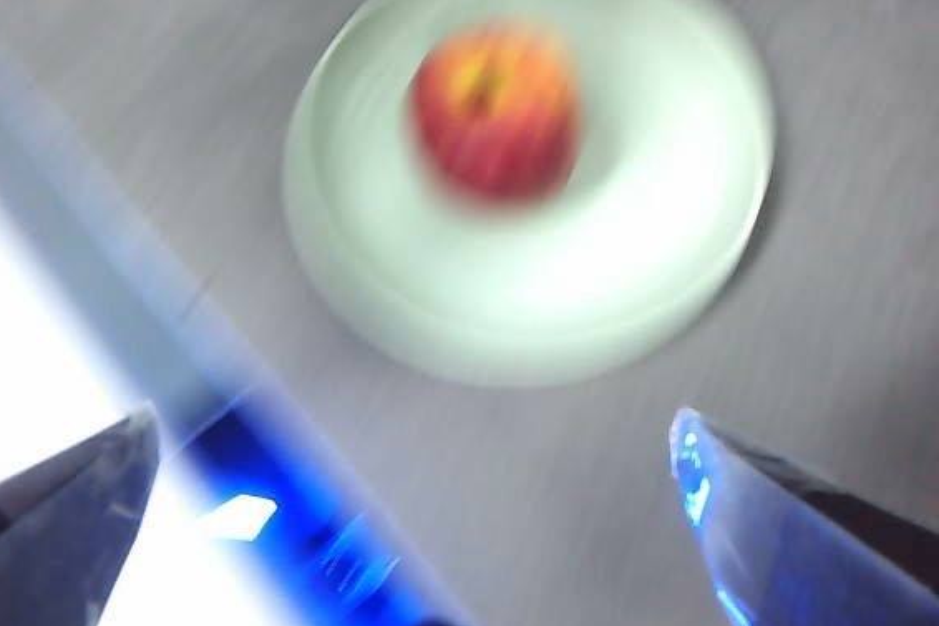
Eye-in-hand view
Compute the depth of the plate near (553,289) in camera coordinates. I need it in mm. 321
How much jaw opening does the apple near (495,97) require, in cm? 6.5
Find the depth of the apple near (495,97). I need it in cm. 29.1
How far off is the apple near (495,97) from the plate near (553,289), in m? 0.085
